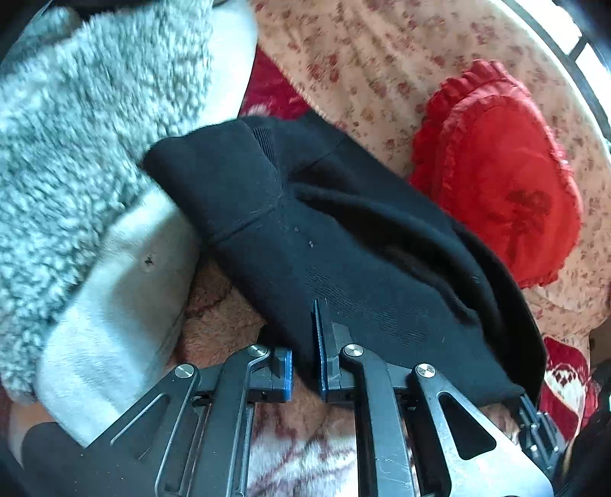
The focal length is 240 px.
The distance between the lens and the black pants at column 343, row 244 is 17.7 centimeters.
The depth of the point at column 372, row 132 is 35.6 centimeters.
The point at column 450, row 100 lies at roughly 25.0 centimeters from the camera.
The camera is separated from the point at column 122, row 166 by 10.7 centimeters.
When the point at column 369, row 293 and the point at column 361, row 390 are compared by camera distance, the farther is the point at column 369, row 293.
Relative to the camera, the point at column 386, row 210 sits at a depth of 18.5 centimeters.
